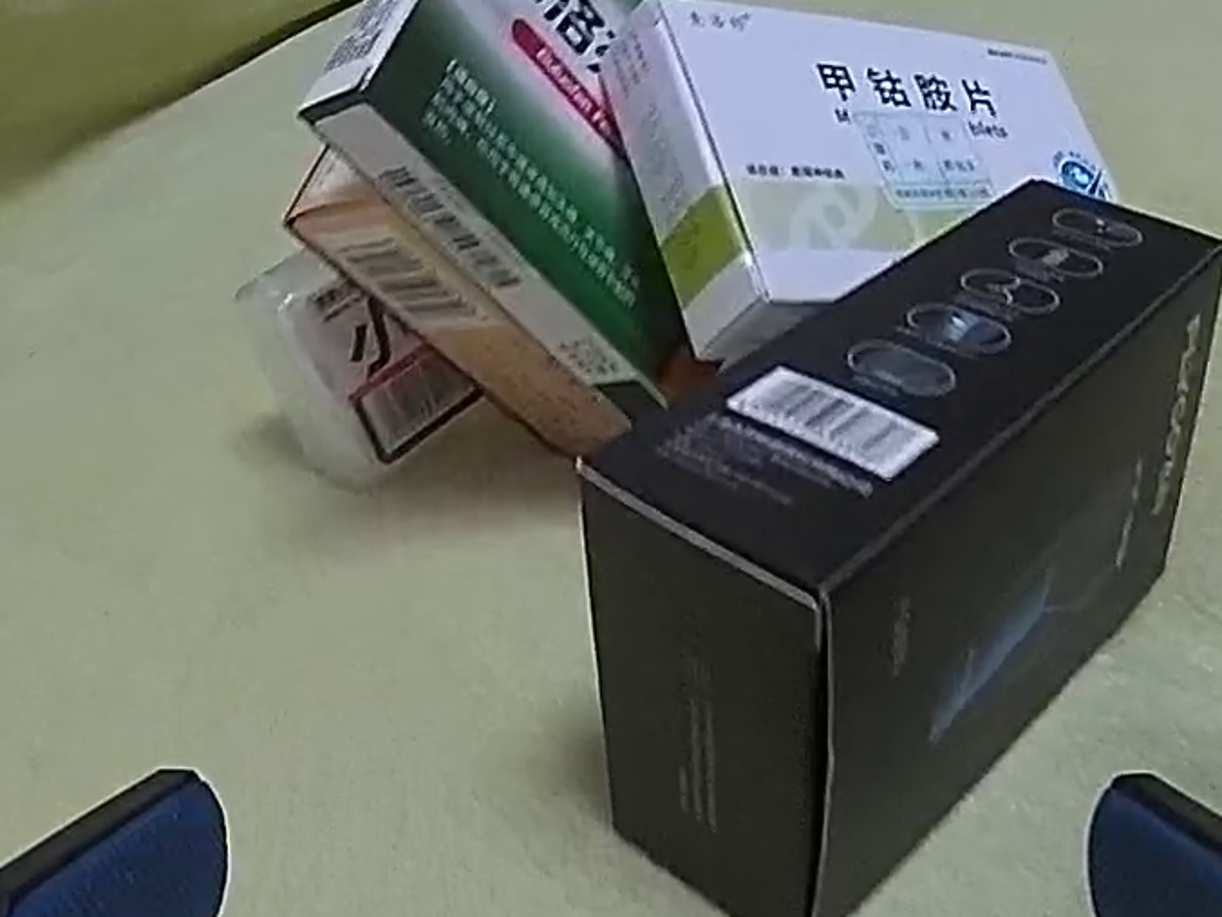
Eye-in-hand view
> Along the viewing direction, how far away is the black box at x=854, y=559? (Unit: mm)
168 millimeters.
> Please estimate the real-world length of the black box at x=854, y=559, taking its longest visible dimension. (Unit: mm)
138 millimeters.
> Camera distance of the cardboard box at x=794, y=143? (Unit: mm)
256 millimeters.
